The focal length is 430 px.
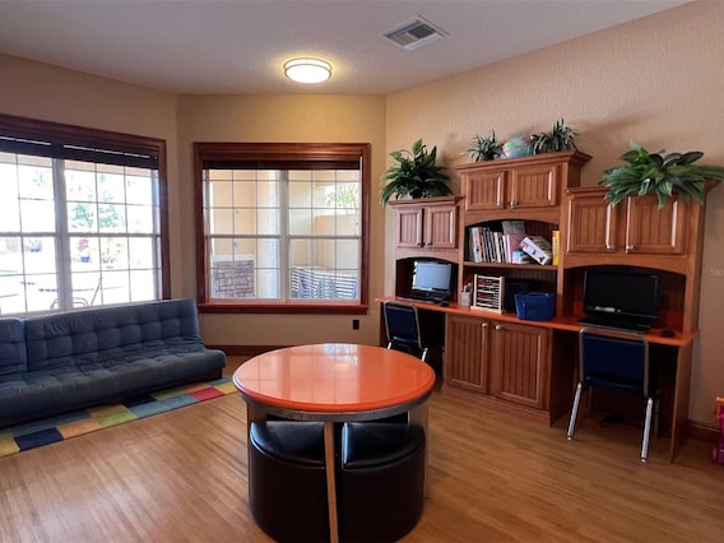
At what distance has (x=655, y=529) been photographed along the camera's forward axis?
2.09 meters

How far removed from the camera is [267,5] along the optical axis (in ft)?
9.31

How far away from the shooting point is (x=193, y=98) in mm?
4582

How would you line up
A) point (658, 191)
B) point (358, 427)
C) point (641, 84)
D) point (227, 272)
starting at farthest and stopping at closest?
point (227, 272), point (641, 84), point (658, 191), point (358, 427)

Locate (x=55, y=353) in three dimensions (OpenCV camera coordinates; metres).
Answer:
(-2.55, 0.68, 3.50)

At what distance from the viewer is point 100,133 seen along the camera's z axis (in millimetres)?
4063

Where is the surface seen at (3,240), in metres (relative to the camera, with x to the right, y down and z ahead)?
(-3.13, -0.27, 3.66)

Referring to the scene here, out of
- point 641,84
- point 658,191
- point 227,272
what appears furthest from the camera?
point 227,272

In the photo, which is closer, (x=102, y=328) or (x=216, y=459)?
(x=216, y=459)

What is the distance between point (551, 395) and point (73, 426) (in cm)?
345

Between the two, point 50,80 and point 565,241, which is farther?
point 50,80

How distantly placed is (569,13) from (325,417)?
3.09 meters

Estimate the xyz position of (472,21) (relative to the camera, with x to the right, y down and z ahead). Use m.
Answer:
(0.78, -1.77, 3.07)

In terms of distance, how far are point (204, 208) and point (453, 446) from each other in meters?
3.55

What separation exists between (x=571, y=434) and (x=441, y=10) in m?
3.01

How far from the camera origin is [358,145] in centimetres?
463

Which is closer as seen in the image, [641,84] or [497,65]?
[641,84]

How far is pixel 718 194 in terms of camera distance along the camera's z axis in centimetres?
285

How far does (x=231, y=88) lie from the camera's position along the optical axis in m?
4.41

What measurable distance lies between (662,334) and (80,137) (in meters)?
4.94

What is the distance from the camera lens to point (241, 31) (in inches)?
125

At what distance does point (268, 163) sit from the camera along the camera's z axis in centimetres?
471

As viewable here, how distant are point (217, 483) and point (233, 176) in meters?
3.35
